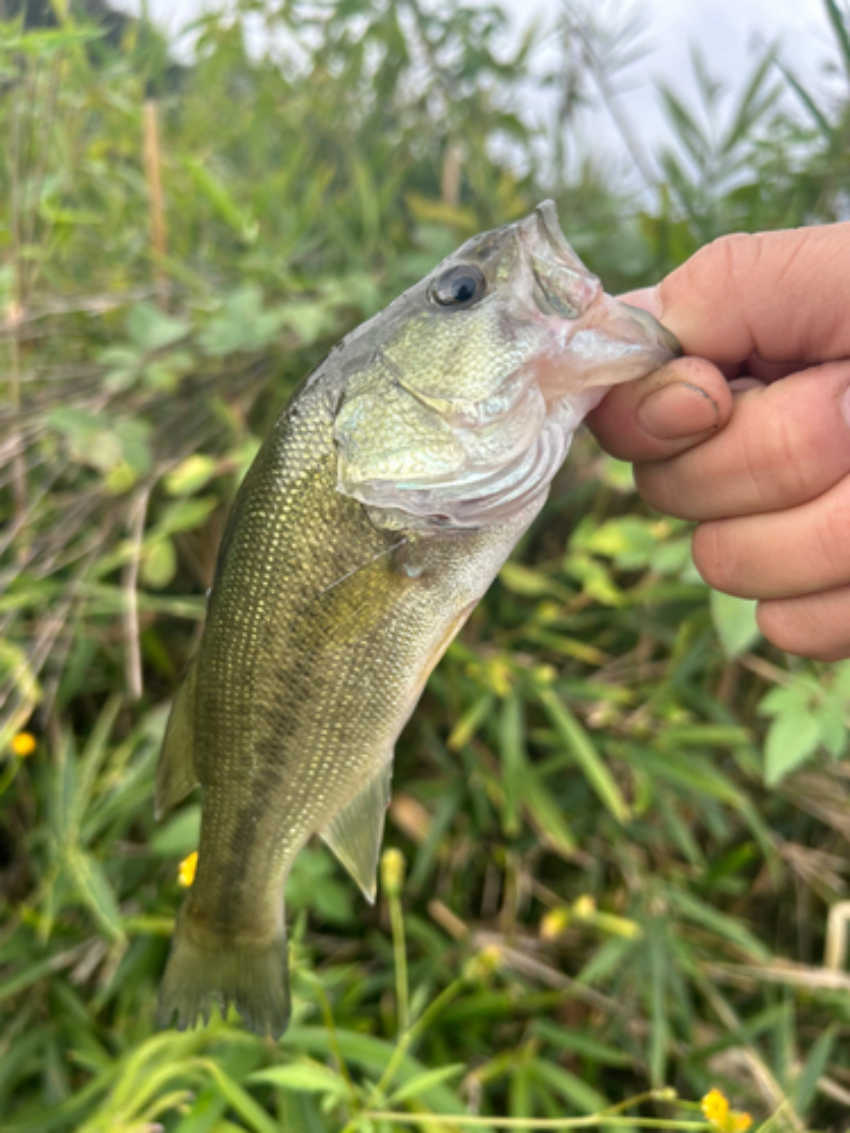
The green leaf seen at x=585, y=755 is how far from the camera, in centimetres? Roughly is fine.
37 cm
